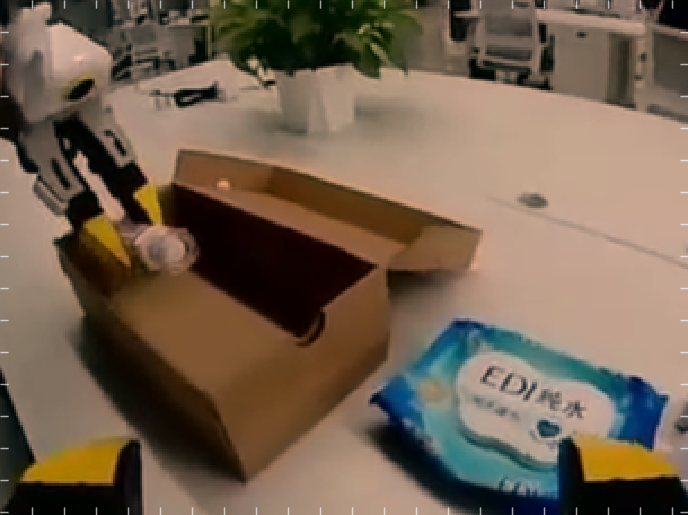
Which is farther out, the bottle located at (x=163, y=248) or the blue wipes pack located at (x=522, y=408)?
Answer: bottle
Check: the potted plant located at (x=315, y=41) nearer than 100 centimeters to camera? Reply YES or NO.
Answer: YES
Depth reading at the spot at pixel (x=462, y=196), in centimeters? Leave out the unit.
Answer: 60.9
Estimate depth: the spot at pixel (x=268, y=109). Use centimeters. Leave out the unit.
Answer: 108.4
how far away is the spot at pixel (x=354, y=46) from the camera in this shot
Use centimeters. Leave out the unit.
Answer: 73.8
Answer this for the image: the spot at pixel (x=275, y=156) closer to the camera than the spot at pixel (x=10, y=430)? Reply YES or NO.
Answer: NO
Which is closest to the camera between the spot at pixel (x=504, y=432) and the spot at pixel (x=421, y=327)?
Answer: spot at pixel (x=504, y=432)
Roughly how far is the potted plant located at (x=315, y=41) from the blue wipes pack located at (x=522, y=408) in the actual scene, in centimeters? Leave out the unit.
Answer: 67.7
